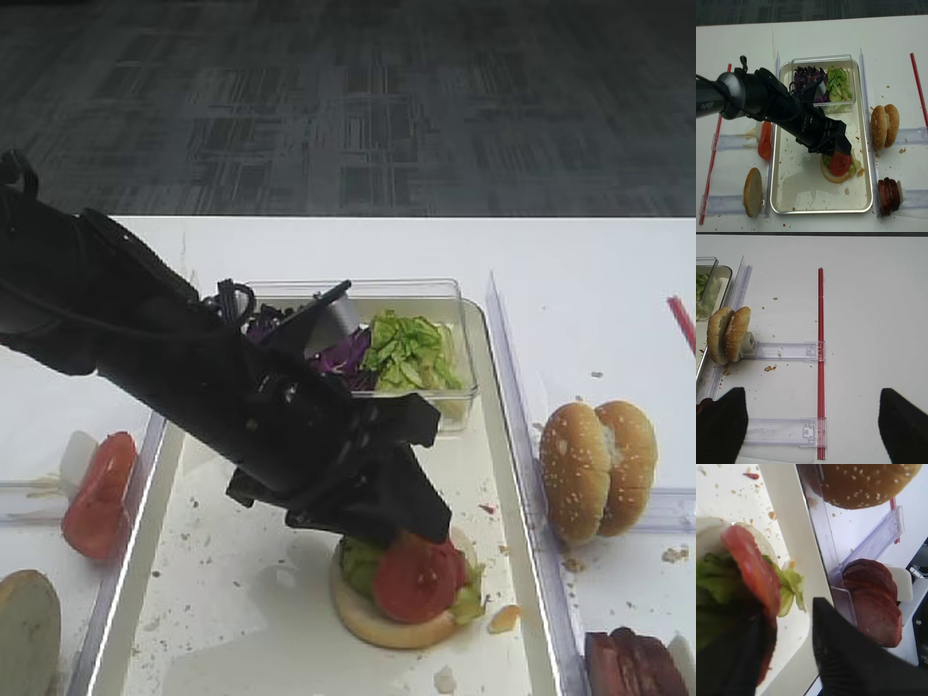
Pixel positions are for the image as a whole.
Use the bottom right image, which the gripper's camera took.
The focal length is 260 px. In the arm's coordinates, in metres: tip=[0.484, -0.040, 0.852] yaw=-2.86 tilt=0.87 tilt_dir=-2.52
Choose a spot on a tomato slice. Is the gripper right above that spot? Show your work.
Tomato slice: at (753, 574)
Where the gripper would land: (718, 594)
Offset right in the picture ≈ -0.020 m, after correcting for the viewing angle (in raw pixels, the point is right of the landing spot)
Offset up in the picture ≈ 0.022 m
Picture right, in the arm's axes = (cos(yaw), sin(yaw)) = (cos(-2.86), sin(-2.86)) = (-0.961, -0.278)
Picture up, in the arm's axes = (-sin(yaw), cos(yaw)) = (0.278, -0.961)
Move = offset right × picture right + offset up × picture up = -0.020 × (-0.961, -0.278) + 0.022 × (0.278, -0.961) = (0.025, -0.016) m
New position = tip + move = (0.484, -0.040) + (0.025, -0.016) = (0.509, -0.056) m
Distance to move = √(0.025² + (-0.016)²) = 0.030 m
Lined up (within 0.02 m)? 0.030 ≥ 0.02, so no
